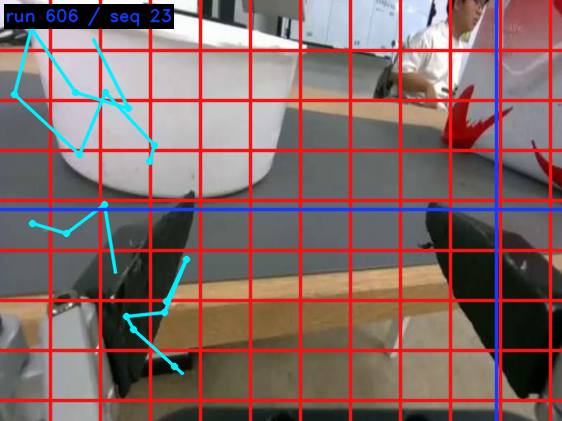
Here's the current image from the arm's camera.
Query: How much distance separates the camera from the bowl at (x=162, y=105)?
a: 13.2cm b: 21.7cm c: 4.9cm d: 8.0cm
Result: b
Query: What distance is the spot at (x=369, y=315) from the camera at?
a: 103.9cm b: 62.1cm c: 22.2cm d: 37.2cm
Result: c
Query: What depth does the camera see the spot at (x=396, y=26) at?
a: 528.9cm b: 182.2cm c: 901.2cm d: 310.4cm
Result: d
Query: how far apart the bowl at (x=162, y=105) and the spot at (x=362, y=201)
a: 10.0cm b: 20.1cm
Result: b
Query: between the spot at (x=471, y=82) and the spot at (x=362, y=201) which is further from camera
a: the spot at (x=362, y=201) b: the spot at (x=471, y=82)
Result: b
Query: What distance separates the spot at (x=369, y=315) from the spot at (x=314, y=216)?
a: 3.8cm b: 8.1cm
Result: b
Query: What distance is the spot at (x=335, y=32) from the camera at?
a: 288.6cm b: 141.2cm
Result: a
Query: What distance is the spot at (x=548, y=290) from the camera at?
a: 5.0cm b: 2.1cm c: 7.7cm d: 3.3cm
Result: c
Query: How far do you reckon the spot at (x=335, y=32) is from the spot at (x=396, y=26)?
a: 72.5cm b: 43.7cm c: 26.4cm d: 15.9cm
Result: a
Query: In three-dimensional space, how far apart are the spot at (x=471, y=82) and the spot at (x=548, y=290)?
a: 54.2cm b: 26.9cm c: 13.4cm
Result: a
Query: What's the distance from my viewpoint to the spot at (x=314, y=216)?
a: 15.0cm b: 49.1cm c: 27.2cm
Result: c
